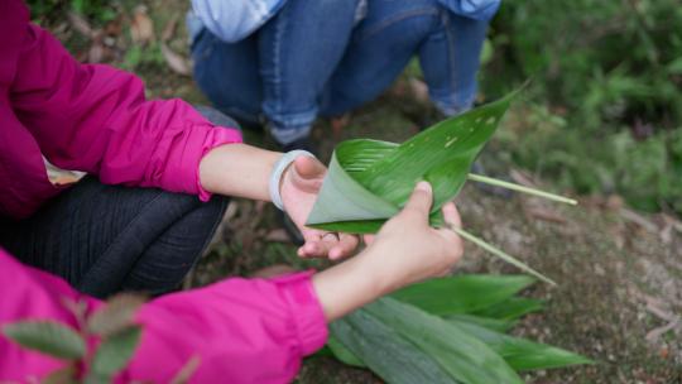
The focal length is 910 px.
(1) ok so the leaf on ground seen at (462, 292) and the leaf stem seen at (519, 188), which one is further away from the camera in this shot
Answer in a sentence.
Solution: It would be the leaf on ground.
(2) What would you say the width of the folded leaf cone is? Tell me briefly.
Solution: About 11.3cm.
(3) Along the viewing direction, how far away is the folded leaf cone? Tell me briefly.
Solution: Approximately 106.4cm.
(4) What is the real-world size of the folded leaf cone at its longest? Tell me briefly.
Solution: Estimated 28.2cm.
